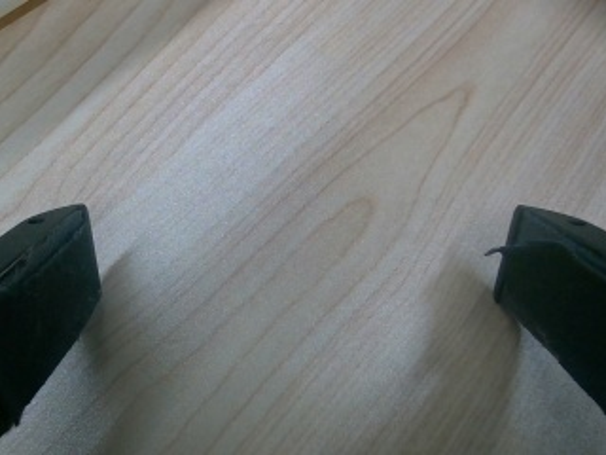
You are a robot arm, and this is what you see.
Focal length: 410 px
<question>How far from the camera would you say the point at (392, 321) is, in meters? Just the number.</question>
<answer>0.096</answer>
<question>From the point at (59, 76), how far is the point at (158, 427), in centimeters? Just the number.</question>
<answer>10.1</answer>
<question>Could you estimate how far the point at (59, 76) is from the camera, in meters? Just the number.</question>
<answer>0.115</answer>
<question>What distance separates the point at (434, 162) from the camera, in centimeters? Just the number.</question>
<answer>11.4</answer>
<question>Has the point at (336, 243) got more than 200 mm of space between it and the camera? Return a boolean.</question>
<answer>false</answer>
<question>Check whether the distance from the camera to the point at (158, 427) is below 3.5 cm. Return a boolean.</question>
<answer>false</answer>
